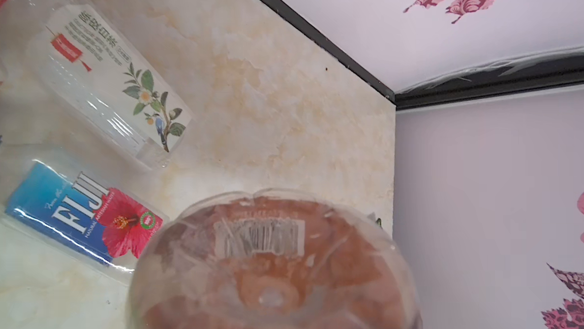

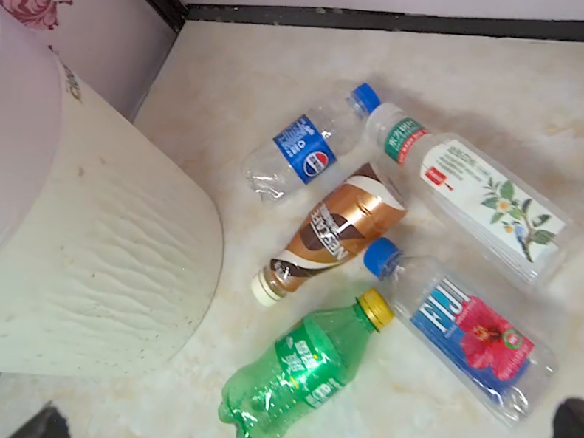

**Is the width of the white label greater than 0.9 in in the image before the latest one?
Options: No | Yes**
Yes

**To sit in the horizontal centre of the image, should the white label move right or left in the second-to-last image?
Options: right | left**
right

